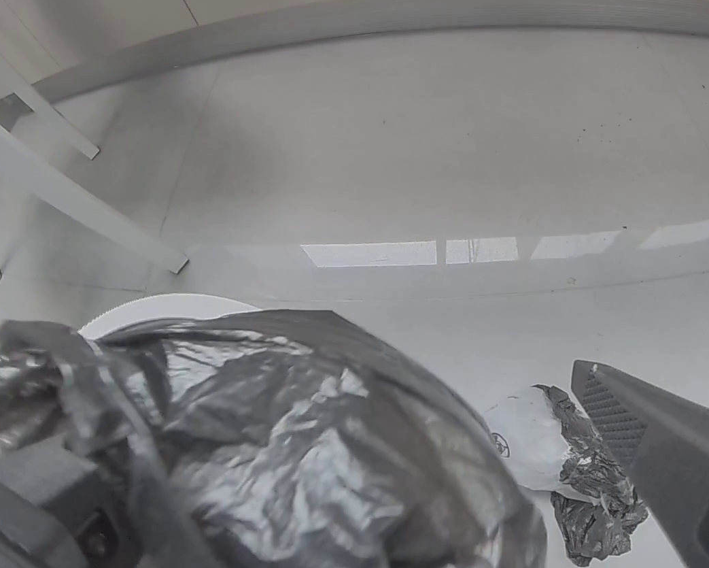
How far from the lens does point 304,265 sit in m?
0.42

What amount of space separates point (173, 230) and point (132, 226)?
0.397 feet

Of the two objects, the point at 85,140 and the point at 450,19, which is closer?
the point at 450,19

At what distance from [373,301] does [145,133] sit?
1.731 ft

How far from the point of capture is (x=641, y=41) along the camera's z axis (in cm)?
38.8

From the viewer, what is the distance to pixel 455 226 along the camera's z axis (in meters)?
0.39

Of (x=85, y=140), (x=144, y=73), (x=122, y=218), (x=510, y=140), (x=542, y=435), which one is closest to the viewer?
(x=542, y=435)

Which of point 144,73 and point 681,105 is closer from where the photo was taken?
point 681,105

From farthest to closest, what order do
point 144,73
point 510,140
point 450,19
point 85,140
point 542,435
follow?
point 144,73, point 85,140, point 450,19, point 510,140, point 542,435

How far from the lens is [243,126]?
50.9 centimetres

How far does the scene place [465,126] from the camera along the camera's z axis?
0.42 m

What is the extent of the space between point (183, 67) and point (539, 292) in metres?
0.76

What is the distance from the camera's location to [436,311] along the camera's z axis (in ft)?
1.22

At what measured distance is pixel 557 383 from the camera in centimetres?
32.3

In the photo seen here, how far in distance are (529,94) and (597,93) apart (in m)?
0.11

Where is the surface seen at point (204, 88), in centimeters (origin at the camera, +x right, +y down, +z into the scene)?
(-29.1, -34.5, 56.5)

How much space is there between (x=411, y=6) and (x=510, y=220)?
388mm

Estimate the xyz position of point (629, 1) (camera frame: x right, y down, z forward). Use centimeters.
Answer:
(45.1, -43.7, 34.1)

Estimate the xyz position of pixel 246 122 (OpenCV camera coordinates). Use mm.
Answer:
(-178, -246, 510)

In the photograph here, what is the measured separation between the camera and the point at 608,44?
403 mm

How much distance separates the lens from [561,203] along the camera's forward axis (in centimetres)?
36.4

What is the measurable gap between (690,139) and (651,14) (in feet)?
0.86
